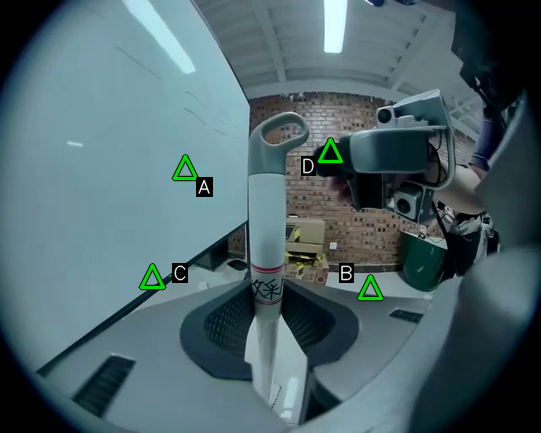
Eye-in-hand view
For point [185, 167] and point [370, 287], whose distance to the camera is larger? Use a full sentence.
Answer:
Comparing point [370, 287] and point [185, 167], the more distant object is point [370, 287].
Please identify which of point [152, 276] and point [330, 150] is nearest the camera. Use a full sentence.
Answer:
Checking point [152, 276] against point [330, 150], the one with less depth is point [330, 150].
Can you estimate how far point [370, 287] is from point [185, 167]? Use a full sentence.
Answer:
The 3D distance between point [185, 167] and point [370, 287] comes to 2.008 m.
